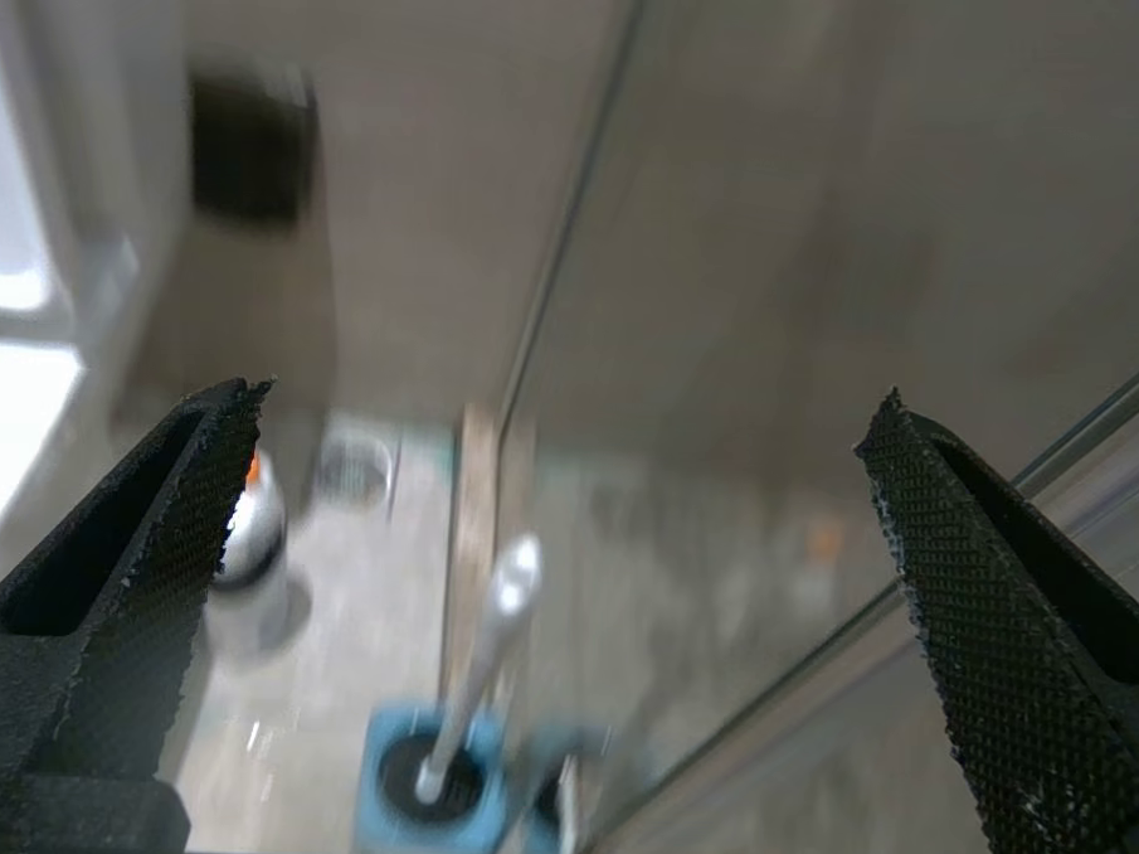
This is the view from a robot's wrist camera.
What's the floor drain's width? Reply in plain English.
Best guess: 82 mm.
